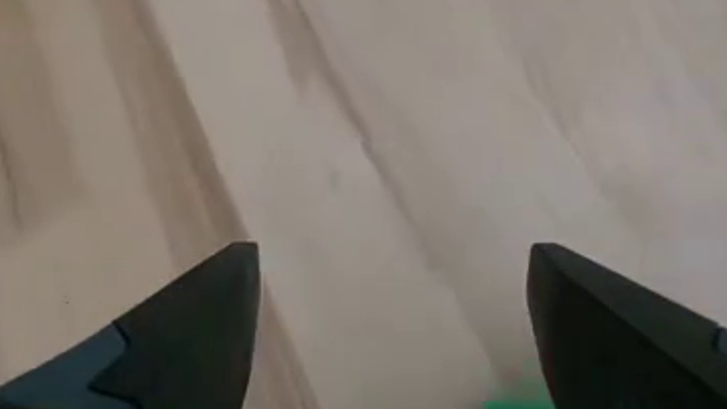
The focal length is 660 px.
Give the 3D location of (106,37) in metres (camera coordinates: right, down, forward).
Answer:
(-0.093, -0.060, 0.229)

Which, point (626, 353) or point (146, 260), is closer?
point (626, 353)

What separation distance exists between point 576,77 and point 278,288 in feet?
0.340

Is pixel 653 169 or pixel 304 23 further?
pixel 304 23

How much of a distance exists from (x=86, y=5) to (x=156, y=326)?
0.657 ft

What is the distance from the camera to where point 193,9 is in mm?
222

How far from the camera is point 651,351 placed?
7.3cm

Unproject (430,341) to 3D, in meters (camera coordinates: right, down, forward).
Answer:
(0.017, 0.036, 0.180)

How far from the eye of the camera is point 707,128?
0.173 m

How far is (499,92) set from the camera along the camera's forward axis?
18.9 cm

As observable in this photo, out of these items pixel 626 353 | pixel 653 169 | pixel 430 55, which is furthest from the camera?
pixel 430 55

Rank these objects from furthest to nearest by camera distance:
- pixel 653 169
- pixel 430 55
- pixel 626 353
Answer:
pixel 430 55
pixel 653 169
pixel 626 353

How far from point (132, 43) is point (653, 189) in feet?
0.568

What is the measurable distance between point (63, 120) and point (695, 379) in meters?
0.216

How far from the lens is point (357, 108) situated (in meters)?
0.199

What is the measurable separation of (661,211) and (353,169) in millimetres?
83

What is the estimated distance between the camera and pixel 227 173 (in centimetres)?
20.5

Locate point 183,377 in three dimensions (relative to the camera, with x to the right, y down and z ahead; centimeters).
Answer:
(-1.9, 1.8, 6.9)

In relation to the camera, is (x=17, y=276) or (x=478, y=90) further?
(x=17, y=276)

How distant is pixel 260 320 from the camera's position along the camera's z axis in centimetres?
19.2

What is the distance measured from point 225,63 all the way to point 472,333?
11.5cm

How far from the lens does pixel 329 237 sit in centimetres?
19.3

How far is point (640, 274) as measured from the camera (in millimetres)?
170
